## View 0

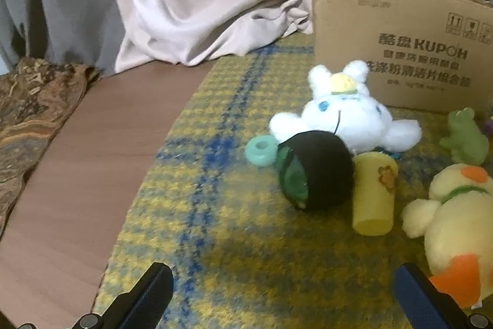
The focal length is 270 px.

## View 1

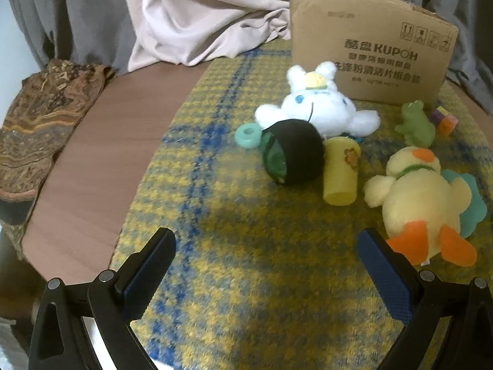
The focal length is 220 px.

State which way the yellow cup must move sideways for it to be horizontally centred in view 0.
left
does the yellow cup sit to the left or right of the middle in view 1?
right
